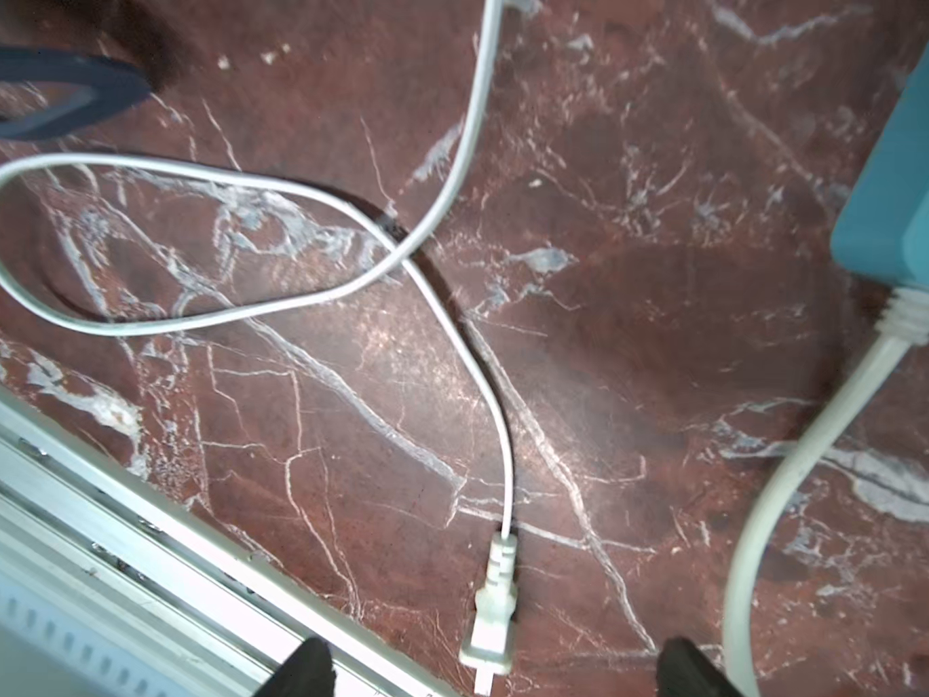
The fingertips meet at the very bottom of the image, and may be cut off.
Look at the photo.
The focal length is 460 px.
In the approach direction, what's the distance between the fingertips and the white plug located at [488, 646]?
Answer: Roughly 2.0 inches ahead of the tips.
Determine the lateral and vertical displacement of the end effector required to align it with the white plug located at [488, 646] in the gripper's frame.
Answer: Move 0.1 inches left and 2.5 inches down.
